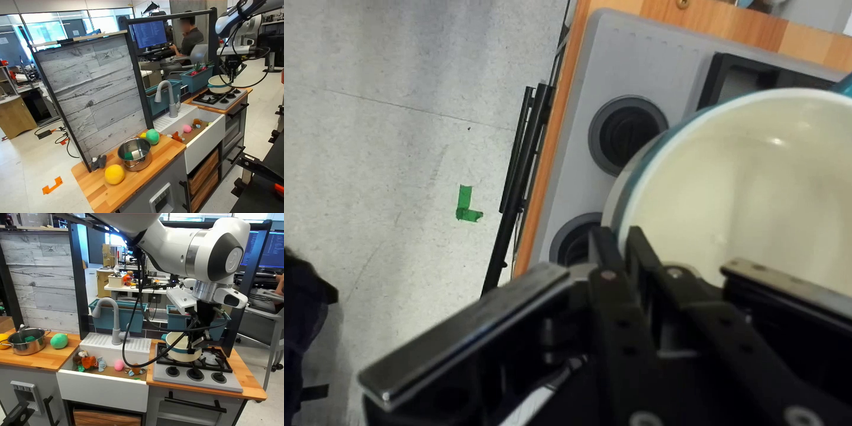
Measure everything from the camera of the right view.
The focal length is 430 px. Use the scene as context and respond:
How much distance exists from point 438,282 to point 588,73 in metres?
0.792

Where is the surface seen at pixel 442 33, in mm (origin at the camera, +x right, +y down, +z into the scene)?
(-238, -339, 812)

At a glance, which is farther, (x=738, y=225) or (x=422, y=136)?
(x=422, y=136)

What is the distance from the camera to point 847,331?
0.346 ft

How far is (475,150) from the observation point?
34.54 inches

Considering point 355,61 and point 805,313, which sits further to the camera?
point 355,61

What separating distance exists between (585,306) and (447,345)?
0.040 m

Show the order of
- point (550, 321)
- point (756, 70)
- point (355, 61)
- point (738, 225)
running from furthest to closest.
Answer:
point (355, 61), point (756, 70), point (738, 225), point (550, 321)

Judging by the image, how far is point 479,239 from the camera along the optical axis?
929 mm

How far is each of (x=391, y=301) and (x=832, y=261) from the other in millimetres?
926

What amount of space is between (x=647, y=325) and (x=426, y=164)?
846mm

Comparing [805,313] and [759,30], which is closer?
[805,313]

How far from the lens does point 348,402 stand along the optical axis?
101.9 cm

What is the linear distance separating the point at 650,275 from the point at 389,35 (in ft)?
2.769

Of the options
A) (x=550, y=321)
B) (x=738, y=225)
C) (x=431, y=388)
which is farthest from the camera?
(x=738, y=225)

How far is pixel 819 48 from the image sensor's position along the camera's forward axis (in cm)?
26.7

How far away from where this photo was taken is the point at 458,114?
855mm

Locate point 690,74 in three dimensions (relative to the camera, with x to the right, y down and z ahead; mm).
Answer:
(72, -82, 259)

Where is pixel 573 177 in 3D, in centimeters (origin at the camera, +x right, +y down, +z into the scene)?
(0.3, -2.2, 27.2)

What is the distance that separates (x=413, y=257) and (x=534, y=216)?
2.372ft

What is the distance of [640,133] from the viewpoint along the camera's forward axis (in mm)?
261

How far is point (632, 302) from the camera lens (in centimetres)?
11.2

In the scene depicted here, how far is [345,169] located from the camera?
0.872 metres
